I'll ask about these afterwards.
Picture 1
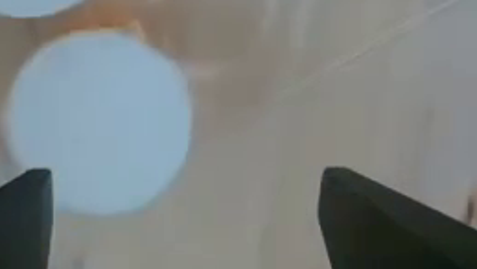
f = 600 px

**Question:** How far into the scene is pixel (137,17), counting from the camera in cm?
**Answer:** 20.5 centimetres

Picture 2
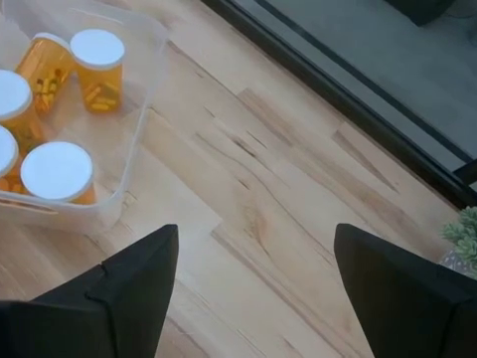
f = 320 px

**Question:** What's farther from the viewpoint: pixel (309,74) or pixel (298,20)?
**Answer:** Pixel (298,20)

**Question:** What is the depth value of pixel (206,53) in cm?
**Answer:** 40.9 centimetres

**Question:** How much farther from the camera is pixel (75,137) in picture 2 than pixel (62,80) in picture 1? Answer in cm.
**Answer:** 17.1 centimetres

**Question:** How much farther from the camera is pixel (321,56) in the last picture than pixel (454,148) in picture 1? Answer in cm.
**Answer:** 160.5 centimetres

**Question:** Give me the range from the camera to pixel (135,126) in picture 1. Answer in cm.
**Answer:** 14.3 centimetres

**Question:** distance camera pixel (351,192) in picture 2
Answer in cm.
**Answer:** 37.1 centimetres

